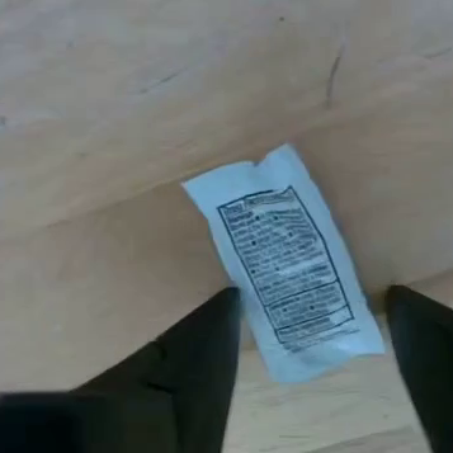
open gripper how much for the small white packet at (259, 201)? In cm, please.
About 2.8 centimetres.

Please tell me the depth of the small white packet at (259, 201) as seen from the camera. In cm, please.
About 9.8 centimetres.

